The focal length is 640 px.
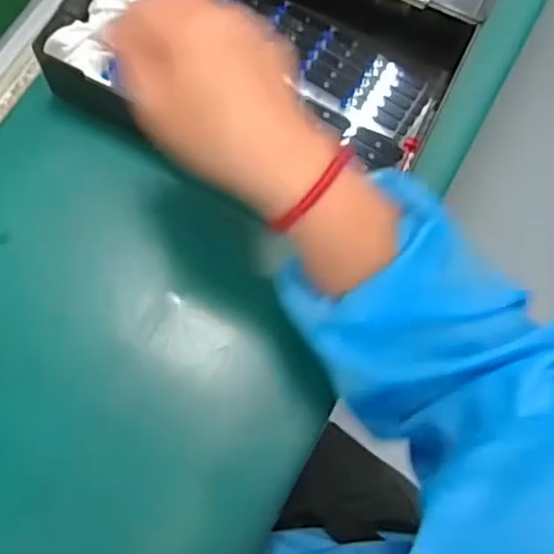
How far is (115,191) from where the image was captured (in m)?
0.442

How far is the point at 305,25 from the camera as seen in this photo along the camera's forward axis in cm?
46.8

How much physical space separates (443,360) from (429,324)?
1.9 cm

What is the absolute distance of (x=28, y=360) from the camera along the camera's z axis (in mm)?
417

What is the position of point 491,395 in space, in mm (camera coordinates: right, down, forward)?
(97, 54, 301)

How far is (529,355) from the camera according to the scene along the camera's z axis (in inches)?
12.41

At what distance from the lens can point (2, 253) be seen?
420 mm

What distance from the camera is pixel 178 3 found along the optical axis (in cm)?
28.5

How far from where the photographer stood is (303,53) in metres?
0.464

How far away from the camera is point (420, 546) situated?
23.3 centimetres

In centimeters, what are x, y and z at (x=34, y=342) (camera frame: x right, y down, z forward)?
(-16.4, 4.4, 42.0)

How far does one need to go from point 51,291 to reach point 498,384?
288 millimetres

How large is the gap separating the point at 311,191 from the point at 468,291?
0.322 ft

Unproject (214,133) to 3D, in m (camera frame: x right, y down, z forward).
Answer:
(-0.030, -0.066, 0.292)

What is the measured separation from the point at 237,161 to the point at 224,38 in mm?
54

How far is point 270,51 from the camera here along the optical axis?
0.297 m
